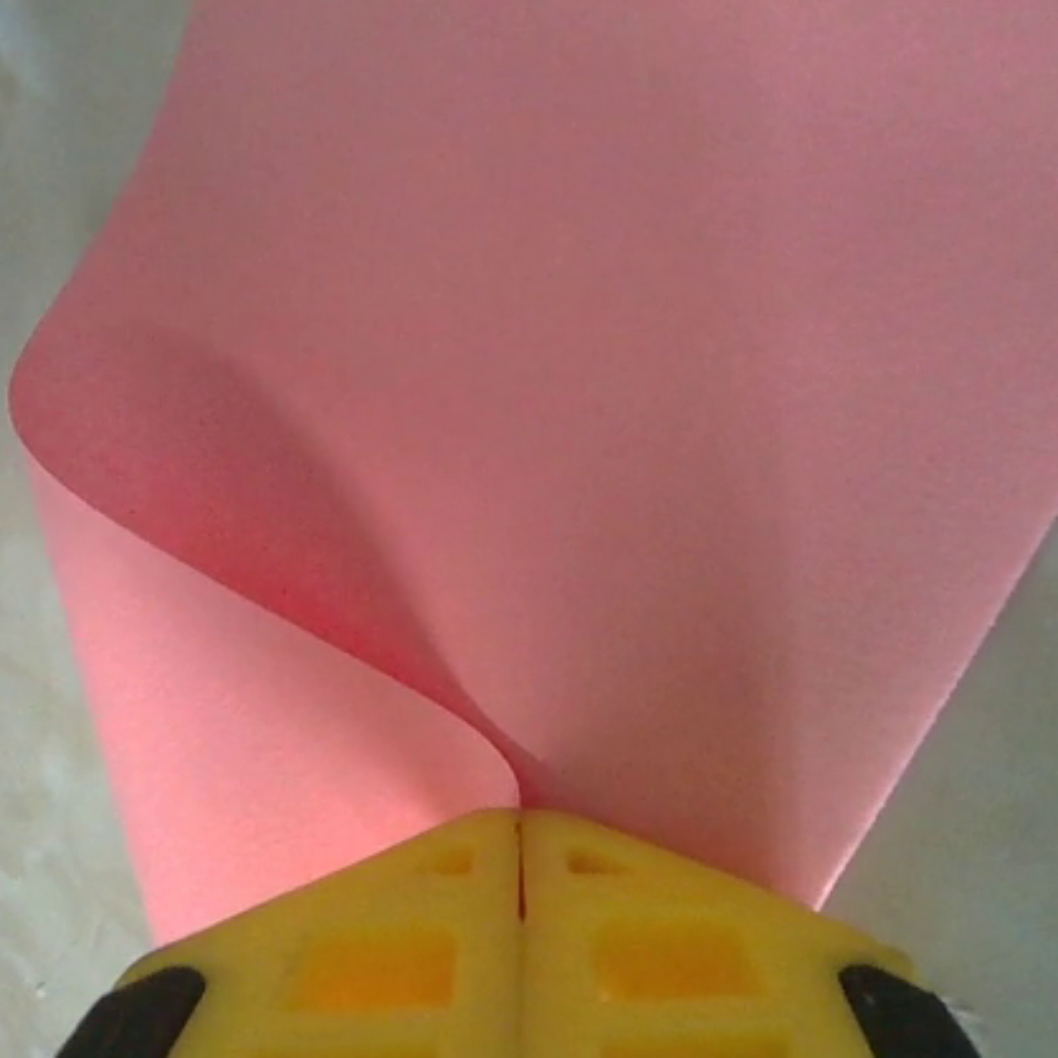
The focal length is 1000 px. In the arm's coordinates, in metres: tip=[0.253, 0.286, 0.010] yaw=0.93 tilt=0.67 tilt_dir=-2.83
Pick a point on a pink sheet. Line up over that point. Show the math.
Pink sheet: pixel (608, 317)
Where the gripper would land: (527, 855)
Offset right in the picture ≈ 0.009 m
Offset up in the picture ≈ 0.050 m
Picture right, in the arm's axes = (cos(yaw), sin(yaw)) = (cos(0.93), sin(0.93)) = (0.598, 0.802)
Picture up, in the arm's axes = (-sin(yaw), cos(yaw)) = (-0.802, 0.598)
Move = offset right * picture right + offset up * picture up = 0.009 * (0.598, 0.802) + 0.050 * (-0.802, 0.598) = (-0.035, 0.037) m
New position = tip + move = (0.253, 0.286) + (-0.035, 0.037) = (0.218, 0.323) m
Distance to move = sqrt((-0.035)^2 + 0.037^2) = 0.051 m
Lined up before moving (within 0.02 m)? 0.051 >= 0.02, so no
